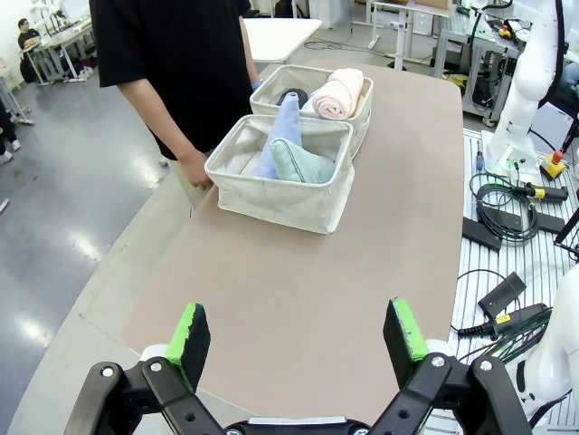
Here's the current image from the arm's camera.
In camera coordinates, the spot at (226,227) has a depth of 28 in.
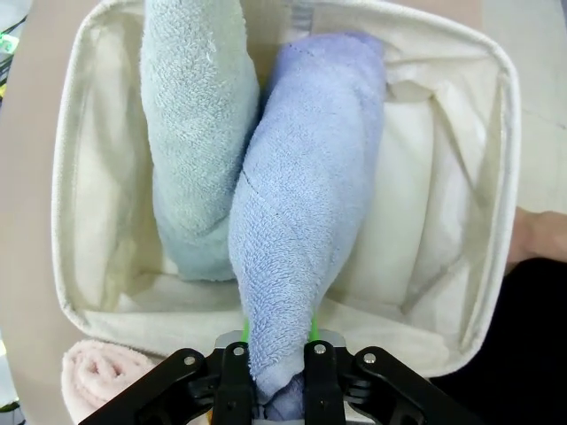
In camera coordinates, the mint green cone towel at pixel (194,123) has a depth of 6 in.
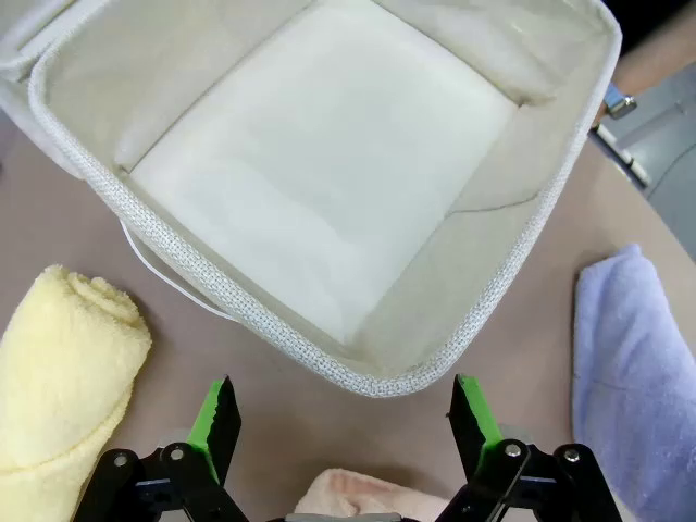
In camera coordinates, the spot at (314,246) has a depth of 10 in.
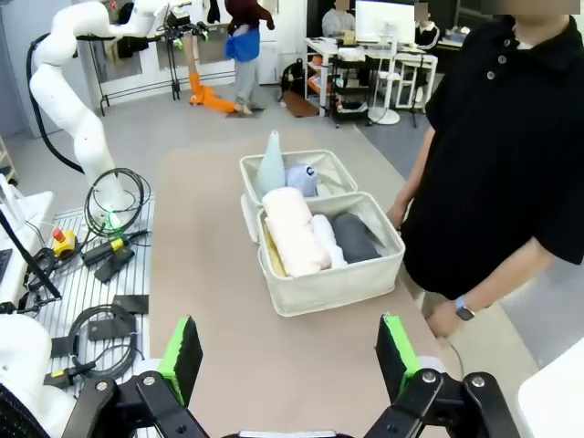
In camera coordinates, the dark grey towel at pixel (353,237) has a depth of 30 in.
